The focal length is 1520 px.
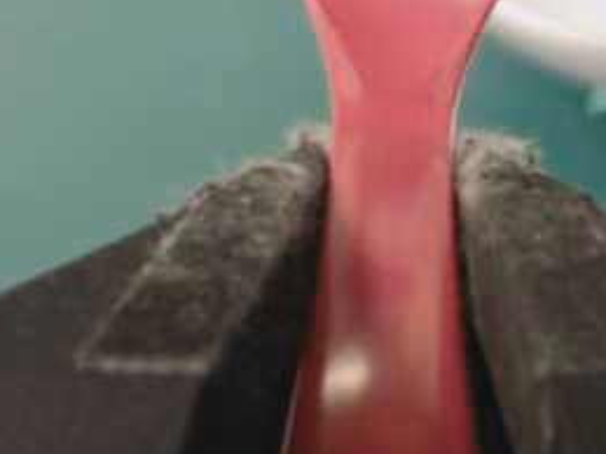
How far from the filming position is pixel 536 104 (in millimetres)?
323

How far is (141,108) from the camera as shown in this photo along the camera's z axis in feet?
1.139

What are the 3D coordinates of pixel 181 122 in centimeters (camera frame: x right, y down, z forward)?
(-2.7, -2.3, 34.2)

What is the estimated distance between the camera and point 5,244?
0.336m

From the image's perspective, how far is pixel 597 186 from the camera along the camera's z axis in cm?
30.9

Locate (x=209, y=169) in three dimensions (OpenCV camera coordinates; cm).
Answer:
(-2.0, -1.3, 33.4)

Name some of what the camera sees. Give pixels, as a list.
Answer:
- spoon (394, 12)

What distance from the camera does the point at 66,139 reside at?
0.347 metres

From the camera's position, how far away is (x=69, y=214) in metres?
0.336

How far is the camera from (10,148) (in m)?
0.349

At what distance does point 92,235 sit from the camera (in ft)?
1.088

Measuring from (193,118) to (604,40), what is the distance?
0.412 ft
